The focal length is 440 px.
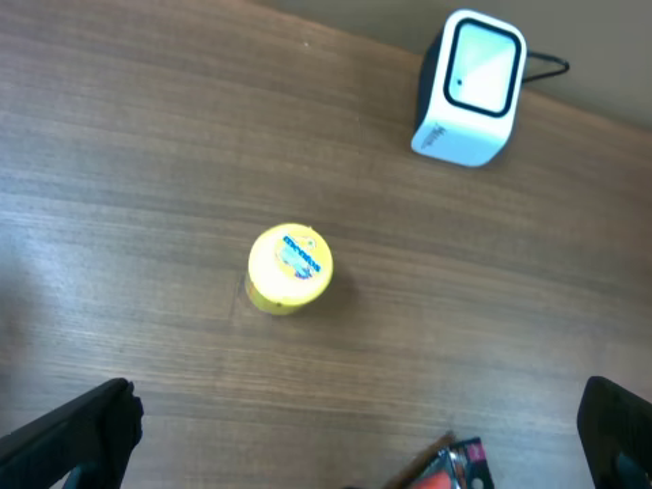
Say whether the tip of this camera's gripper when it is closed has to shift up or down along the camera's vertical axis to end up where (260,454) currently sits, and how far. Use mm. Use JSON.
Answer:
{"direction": "down", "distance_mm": 133}

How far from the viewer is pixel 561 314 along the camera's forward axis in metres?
0.447

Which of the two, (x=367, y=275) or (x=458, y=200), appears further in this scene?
(x=458, y=200)

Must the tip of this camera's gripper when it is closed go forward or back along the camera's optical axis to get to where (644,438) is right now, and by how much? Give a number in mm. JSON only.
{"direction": "back", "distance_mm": 26}

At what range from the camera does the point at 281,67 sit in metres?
0.448

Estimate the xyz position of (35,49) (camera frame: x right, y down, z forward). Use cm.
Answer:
(-25.1, -16.9, 39.9)

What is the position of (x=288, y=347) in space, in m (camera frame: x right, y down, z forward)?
(-0.031, 0.088, 0.379)

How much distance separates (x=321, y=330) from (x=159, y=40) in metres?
0.311

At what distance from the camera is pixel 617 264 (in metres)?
0.480

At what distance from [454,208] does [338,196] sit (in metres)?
0.124

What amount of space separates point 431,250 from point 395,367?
0.119 metres

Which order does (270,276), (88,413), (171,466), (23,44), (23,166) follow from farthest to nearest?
(23,44), (23,166), (171,466), (270,276), (88,413)

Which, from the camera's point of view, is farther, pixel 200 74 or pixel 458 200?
pixel 458 200

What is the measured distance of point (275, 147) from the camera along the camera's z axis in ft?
1.391

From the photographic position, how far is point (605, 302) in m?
0.462

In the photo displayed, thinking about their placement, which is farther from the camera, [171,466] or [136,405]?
[171,466]

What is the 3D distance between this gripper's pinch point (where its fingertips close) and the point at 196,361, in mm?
294

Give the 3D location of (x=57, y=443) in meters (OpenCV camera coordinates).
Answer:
(-0.044, 0.033, 0.075)

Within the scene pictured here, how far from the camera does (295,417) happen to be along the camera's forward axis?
36.6cm

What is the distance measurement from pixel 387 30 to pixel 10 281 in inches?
16.84

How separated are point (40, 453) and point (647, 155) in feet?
2.190

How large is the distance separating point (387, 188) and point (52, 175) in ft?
0.960

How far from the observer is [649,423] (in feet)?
0.222

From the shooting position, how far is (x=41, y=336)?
343 millimetres

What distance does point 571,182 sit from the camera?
0.494 meters

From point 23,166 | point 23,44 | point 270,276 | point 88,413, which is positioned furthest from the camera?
point 23,44

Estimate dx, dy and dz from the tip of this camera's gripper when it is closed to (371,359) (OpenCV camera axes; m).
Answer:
(0.035, 0.069, 0.296)
